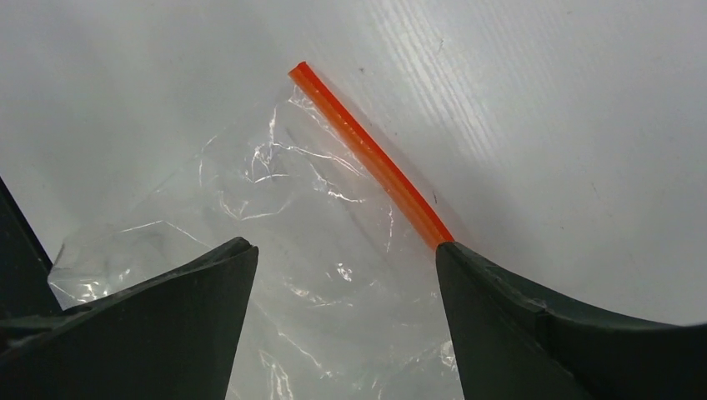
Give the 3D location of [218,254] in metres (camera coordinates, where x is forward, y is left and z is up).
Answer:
(0.117, 0.043, -0.018)

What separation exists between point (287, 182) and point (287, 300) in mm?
85

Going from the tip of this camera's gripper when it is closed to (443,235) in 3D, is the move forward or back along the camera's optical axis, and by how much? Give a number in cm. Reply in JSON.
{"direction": "forward", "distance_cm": 7.1}

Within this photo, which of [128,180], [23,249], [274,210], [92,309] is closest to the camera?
[92,309]

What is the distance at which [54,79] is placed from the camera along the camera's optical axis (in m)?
0.271

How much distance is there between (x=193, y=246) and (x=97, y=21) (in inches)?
6.90

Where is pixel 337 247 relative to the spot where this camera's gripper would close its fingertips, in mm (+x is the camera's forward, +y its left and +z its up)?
(92, 6, -15)

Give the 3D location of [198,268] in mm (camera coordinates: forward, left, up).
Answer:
(101, 43, -20)

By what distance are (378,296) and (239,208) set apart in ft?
0.372

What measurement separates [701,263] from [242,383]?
1.013 feet

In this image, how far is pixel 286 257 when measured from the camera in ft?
0.824

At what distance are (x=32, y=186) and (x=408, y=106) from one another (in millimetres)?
309

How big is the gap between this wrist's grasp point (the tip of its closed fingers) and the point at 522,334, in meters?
0.084

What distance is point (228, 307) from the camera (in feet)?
0.379

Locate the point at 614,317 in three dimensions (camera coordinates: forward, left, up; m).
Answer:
(0.068, -0.050, -0.023)

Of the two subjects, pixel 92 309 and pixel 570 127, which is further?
pixel 570 127

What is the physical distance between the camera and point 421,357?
0.241 meters

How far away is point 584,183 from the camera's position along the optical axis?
202 mm

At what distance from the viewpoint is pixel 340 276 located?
0.802 ft

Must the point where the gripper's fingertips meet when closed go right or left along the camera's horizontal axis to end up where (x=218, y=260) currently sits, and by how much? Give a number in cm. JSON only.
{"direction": "left", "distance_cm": 3.8}

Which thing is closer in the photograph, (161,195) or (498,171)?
(498,171)

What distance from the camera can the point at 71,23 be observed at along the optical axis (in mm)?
259

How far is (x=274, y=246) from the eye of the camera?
25.2cm

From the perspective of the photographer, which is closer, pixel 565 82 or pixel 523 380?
pixel 523 380

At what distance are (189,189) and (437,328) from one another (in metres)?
0.198

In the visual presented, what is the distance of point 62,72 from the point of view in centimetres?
26.8

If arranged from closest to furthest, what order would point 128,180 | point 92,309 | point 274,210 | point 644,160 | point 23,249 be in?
point 92,309 → point 644,160 → point 274,210 → point 128,180 → point 23,249
